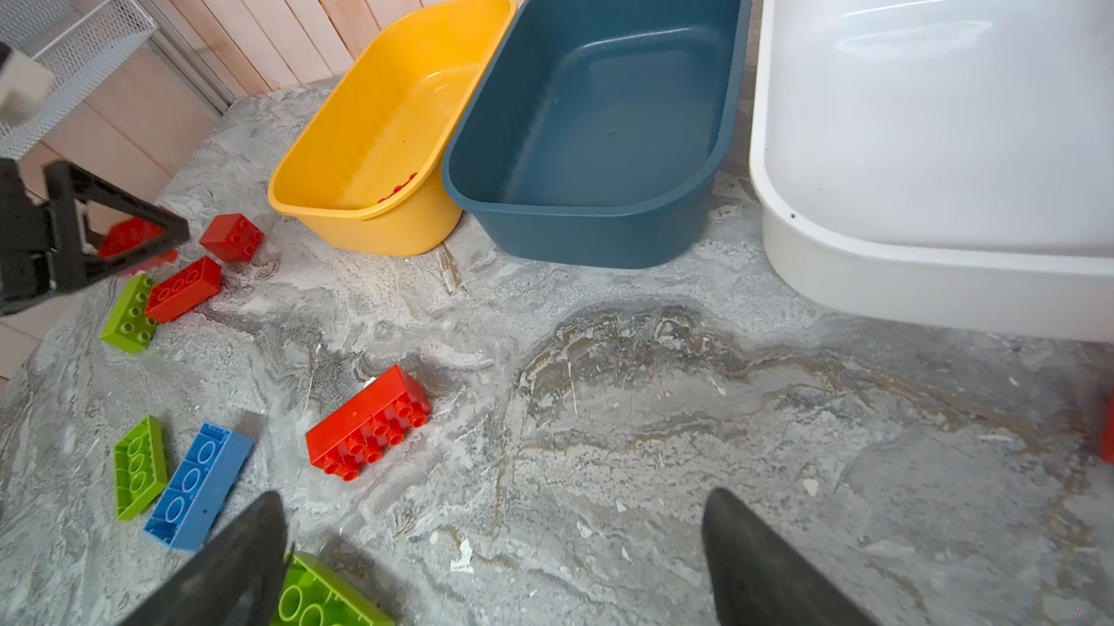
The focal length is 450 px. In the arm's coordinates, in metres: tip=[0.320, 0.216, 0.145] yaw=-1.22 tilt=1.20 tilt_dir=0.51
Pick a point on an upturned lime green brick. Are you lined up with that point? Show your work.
Upturned lime green brick: at (327, 618)
Where the gripper would land, going straight down: (620, 592)
Gap right in the image ≈ -0.135 m
Gap up in the image ≈ -0.007 m
Image right, in the arm's axes = (cos(yaw), sin(yaw)) = (cos(-1.22), sin(-1.22)) = (0.344, -0.939)
Image up, in the arm's axes = (-sin(yaw), cos(yaw)) = (0.939, 0.344)
Move = gap right × image right + gap up × image up = -0.135 × (0.344, -0.939) + (-0.007) × (0.939, 0.344) = (-0.053, 0.124) m
New position = tip + move = (0.320, 0.216) + (-0.053, 0.124) = (0.267, 0.340) m
Length of the move = √((-0.053)² + 0.124²) = 0.135 m
Lined up (within 0.02 m)? 0.135 ≥ 0.02, so no
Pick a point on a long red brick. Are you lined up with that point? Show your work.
Long red brick: at (369, 421)
Where the gripper would land, going straight down: (620, 592)
Gap right in the image ≈ -0.122 m
Gap up in the image ≈ 0.074 m
Image right, in the arm's axes = (cos(yaw), sin(yaw)) = (cos(-1.22), sin(-1.22)) = (0.344, -0.939)
Image up, in the arm's axes = (-sin(yaw), cos(yaw)) = (0.939, 0.344)
Move = gap right × image right + gap up × image up = -0.122 × (0.344, -0.939) + 0.074 × (0.939, 0.344) = (0.028, 0.140) m
New position = tip + move = (0.320, 0.216) + (0.028, 0.140) = (0.348, 0.356) m
Length of the move = √(0.028² + 0.140²) = 0.143 m
Lined up (within 0.02 m)? 0.143 ≥ 0.02, so no
